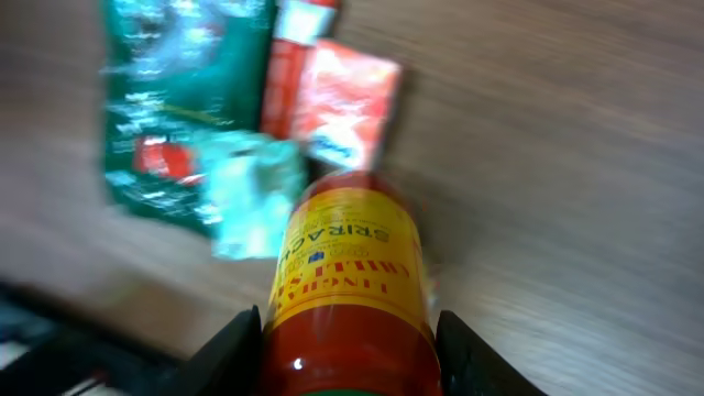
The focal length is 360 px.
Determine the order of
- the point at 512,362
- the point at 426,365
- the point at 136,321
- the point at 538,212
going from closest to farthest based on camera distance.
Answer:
the point at 426,365, the point at 538,212, the point at 512,362, the point at 136,321

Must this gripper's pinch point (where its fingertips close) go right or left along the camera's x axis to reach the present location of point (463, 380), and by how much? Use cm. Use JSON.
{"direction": "right", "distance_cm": 2.3}

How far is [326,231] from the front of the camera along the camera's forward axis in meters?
0.10

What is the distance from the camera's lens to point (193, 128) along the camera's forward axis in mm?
267

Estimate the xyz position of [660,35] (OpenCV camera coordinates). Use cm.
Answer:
(17.6, -9.1, 20.0)

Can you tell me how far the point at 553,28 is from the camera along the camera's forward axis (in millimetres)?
210

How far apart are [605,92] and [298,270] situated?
8.90 inches

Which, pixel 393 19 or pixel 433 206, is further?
pixel 433 206

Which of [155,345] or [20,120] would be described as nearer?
[20,120]

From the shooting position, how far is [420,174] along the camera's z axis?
25.9cm

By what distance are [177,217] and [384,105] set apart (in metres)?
0.21

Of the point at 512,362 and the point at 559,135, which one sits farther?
the point at 512,362

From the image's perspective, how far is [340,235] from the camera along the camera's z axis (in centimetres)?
9.3

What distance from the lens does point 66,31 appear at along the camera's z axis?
0.28 m

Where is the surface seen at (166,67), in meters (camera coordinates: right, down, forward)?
(-0.129, -0.092, 0.252)

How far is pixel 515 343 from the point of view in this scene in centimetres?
29.2

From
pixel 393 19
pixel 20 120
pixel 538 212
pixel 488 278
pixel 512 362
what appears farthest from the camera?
pixel 20 120

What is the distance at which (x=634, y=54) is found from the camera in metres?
0.21

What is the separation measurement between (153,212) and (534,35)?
320 millimetres

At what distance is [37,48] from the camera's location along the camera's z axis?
29.3 cm

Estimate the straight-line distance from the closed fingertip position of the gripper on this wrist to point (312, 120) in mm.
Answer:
167

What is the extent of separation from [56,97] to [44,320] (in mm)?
247

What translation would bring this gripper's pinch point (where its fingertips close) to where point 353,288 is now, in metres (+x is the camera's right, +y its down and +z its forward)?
(0.001, -0.014, -0.014)

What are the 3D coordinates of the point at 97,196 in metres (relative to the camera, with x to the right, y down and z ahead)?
(-0.239, -0.001, 0.337)

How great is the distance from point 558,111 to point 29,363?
1.701 ft

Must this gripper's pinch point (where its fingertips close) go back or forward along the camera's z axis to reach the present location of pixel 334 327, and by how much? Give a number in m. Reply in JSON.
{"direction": "back", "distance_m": 0.021}

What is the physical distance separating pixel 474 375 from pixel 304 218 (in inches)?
2.40
